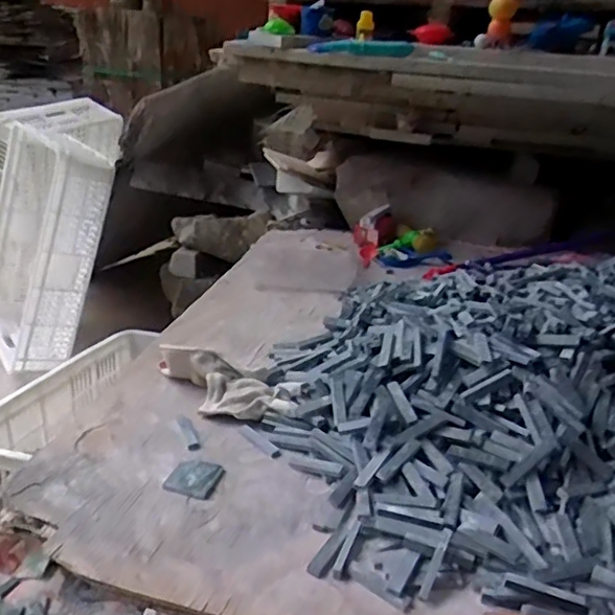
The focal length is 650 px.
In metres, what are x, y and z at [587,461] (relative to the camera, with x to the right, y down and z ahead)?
(0.281, 0.155, 0.650)

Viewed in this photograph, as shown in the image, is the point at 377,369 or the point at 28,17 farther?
the point at 28,17

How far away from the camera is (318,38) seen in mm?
1137

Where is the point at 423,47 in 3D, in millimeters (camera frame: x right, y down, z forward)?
(195, -439, 1092)

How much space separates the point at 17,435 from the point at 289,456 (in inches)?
25.05

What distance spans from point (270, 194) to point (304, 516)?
109.3cm

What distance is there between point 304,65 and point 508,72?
0.348 metres

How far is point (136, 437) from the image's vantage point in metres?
0.740

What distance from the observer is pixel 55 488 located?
65.8cm

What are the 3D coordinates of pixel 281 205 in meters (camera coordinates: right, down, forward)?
(-0.063, -0.250, 1.582)

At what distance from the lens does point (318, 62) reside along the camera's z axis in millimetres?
1111

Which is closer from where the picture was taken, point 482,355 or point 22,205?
point 482,355

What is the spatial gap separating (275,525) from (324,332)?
1.313 ft

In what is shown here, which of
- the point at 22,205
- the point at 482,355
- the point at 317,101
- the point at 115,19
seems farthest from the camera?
the point at 115,19

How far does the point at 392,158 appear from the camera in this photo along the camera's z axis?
1420 millimetres

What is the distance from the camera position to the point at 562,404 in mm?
674

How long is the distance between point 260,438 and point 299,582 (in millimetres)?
194

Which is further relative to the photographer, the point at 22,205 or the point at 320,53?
the point at 22,205

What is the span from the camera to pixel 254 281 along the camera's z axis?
1.126 m

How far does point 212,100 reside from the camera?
153.4 cm

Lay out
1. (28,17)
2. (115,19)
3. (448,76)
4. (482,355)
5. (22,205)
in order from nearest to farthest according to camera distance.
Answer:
(482,355) → (448,76) → (22,205) → (115,19) → (28,17)

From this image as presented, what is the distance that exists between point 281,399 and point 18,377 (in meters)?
1.114

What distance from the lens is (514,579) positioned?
21.42 inches
